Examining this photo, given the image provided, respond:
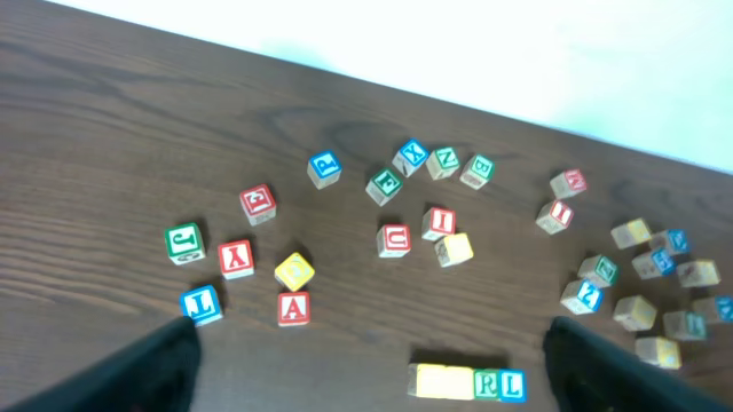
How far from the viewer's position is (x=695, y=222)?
59.0 cm

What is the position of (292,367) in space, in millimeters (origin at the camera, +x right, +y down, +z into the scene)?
(-78, 164, 376)

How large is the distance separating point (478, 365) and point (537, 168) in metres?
0.298

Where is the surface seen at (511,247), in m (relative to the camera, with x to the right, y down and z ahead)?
(0.187, 0.055, 0.489)

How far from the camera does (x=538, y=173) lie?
0.548 m

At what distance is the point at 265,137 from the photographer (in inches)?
18.26

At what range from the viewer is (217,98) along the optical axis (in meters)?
0.469

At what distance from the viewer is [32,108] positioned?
0.410 metres

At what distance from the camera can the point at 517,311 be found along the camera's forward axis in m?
0.457

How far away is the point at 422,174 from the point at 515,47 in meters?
0.194

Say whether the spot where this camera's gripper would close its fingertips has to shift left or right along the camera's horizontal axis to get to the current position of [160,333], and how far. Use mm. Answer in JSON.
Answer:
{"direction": "left", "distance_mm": 45}

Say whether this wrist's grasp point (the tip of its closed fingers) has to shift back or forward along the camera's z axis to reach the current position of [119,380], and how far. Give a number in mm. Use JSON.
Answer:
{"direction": "back", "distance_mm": 29}

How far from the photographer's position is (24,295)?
1.130ft

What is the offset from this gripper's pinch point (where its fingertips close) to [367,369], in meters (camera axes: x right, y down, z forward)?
(-0.001, 0.138, 0.297)

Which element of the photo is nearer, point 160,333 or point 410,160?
point 160,333

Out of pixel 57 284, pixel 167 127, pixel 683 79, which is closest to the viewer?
pixel 57 284

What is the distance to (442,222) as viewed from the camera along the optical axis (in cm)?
44.3

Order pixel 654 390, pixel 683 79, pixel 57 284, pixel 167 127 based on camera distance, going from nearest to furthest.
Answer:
1. pixel 654 390
2. pixel 57 284
3. pixel 167 127
4. pixel 683 79

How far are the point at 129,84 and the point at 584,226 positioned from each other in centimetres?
63.2

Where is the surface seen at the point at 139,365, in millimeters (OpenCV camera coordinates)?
(-44, 31, 71)

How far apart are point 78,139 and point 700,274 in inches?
31.77

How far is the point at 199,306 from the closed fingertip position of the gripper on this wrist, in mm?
305

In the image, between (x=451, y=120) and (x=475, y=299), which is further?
(x=451, y=120)

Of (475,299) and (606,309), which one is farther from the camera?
(606,309)

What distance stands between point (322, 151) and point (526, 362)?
1.163 feet

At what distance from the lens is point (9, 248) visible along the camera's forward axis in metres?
0.356

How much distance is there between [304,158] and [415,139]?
143 mm
